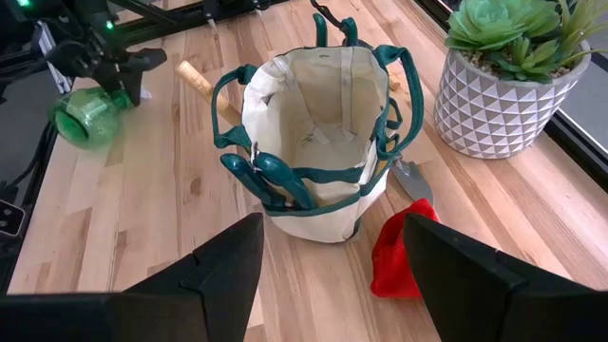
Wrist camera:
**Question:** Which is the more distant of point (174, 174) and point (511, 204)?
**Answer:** point (174, 174)

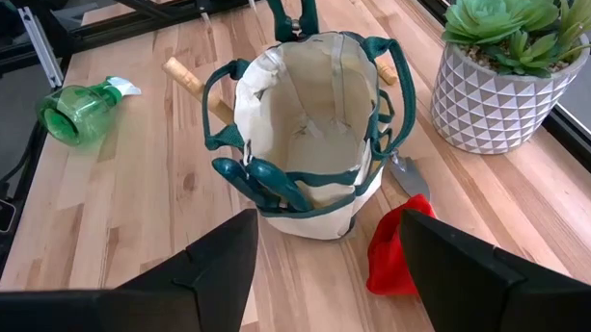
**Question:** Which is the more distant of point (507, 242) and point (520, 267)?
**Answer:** point (507, 242)

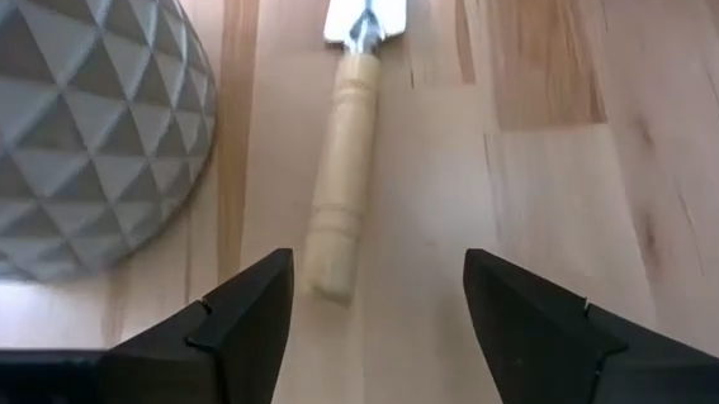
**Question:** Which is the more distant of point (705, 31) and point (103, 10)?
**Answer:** point (705, 31)

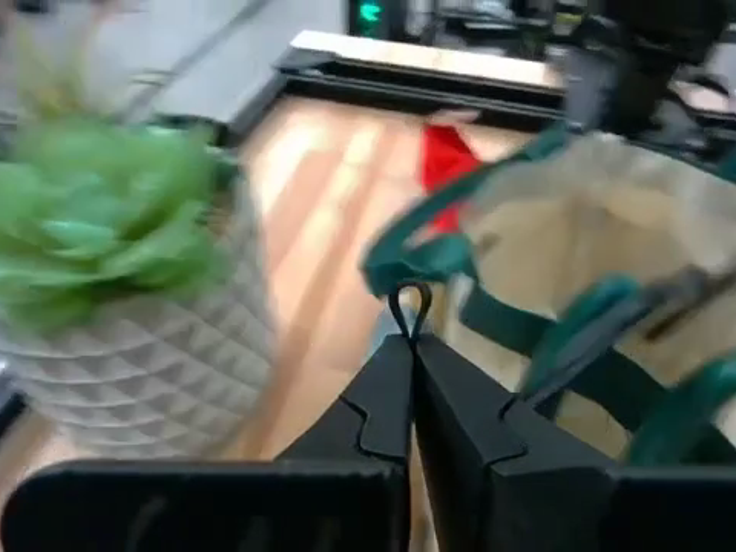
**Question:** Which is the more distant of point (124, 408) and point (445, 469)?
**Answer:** point (124, 408)

